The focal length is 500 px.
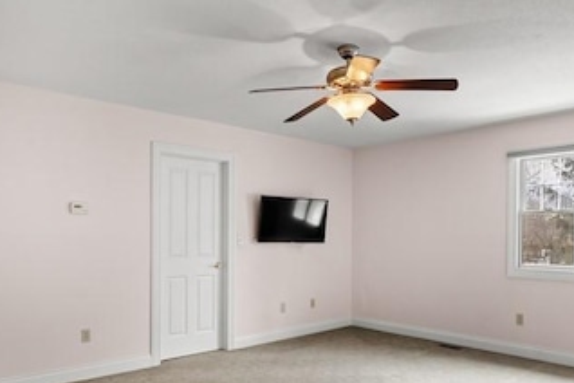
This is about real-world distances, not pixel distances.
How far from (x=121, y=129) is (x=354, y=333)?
3752 mm

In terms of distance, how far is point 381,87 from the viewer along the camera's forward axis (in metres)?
3.25

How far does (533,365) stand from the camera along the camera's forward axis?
4.74m

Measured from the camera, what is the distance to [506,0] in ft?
8.89

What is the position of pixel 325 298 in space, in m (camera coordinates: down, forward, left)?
(1.47, 6.68, -0.53)

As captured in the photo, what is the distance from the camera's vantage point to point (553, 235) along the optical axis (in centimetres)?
512

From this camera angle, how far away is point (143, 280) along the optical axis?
16.2 feet

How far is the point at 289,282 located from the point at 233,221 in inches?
46.3

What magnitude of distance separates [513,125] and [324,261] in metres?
2.85

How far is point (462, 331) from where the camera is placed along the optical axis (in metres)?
5.67

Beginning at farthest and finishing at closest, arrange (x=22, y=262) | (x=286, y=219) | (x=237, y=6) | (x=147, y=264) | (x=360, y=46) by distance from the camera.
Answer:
(x=286, y=219)
(x=147, y=264)
(x=22, y=262)
(x=360, y=46)
(x=237, y=6)

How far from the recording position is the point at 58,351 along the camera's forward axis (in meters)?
4.33

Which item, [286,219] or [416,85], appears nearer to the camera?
[416,85]

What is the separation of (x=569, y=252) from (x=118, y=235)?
4.48 metres

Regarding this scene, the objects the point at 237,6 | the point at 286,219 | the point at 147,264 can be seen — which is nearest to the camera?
the point at 237,6

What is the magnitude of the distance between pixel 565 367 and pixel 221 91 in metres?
4.18

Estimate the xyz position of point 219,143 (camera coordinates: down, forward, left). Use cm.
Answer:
(-50, 563, 73)

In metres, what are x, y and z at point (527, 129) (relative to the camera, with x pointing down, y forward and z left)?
(-0.63, 5.28, -2.53)

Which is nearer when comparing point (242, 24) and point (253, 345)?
point (242, 24)

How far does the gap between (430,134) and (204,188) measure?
273 centimetres

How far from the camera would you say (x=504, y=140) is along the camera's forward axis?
547 cm

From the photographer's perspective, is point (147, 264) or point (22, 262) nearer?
point (22, 262)

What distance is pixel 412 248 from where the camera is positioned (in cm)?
628
